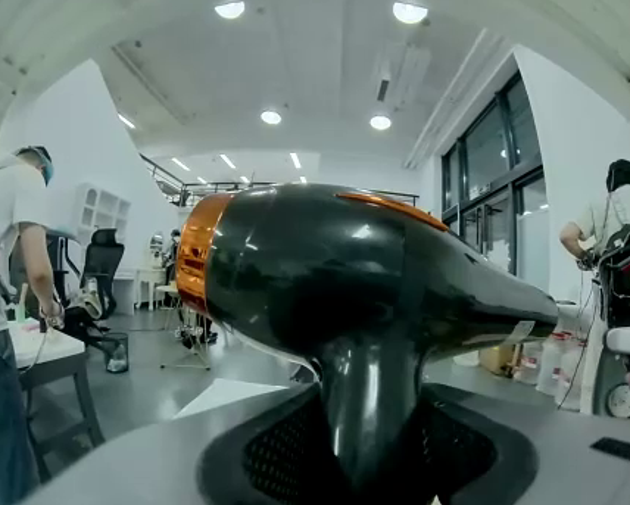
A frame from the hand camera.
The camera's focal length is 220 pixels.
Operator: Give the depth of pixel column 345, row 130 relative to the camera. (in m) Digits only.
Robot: 6.643
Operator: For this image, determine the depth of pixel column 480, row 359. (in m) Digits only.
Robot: 1.662
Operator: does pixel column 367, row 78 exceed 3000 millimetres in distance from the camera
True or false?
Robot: true
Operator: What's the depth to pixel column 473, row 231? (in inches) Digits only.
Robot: 145.4
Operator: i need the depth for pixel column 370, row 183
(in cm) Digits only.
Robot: 675.4
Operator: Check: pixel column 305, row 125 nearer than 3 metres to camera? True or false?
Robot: false
